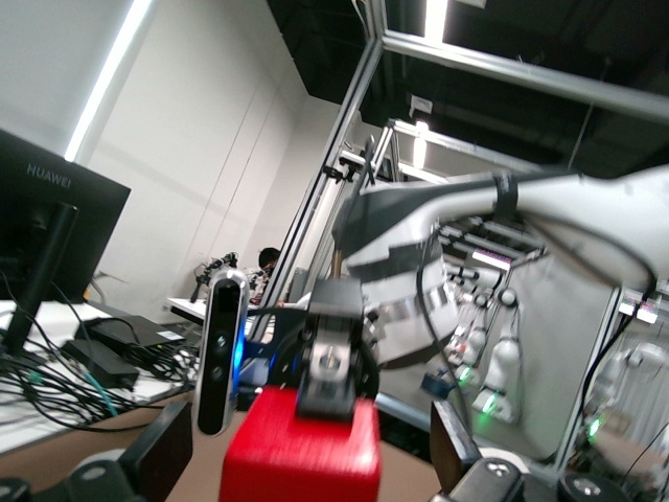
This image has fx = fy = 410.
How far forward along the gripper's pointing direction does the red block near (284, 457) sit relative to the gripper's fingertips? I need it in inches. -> That'd be 1.7 inches.
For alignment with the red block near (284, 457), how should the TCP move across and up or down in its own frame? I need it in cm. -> It's 1.7 centimeters left and 4.7 centimeters down in the gripper's frame.
